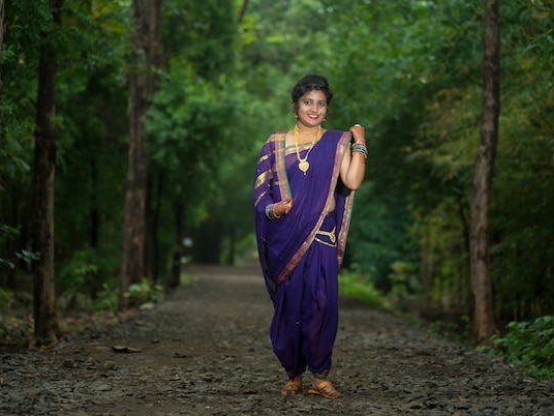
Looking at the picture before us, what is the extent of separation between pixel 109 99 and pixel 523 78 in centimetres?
1124

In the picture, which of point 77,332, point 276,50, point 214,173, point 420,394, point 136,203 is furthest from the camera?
point 276,50

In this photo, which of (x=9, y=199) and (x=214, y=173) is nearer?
(x=9, y=199)

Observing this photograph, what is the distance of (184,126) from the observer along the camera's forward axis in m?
23.0

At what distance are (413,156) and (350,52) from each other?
4889 millimetres

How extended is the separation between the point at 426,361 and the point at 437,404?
3032 mm

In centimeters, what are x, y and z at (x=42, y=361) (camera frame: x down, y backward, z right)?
(149, -861, -228)

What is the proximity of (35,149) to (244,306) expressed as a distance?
29.9ft

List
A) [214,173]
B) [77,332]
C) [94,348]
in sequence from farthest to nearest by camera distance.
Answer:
[214,173], [77,332], [94,348]

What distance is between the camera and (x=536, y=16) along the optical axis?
11414 mm

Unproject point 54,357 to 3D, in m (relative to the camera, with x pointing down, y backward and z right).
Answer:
(1.53, -9.04, -2.27)

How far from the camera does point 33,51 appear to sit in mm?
10088

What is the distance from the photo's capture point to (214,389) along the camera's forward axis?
7319mm

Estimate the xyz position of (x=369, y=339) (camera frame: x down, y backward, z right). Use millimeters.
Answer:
(1832, -12259, 1286)

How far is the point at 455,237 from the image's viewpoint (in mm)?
22183

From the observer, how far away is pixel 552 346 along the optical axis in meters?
9.31

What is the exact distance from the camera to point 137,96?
18441mm

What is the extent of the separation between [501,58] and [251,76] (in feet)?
81.1

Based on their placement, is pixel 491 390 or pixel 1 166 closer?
pixel 491 390

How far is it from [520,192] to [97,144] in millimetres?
10970

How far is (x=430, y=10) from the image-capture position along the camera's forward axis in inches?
721

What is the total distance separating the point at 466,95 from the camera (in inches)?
559
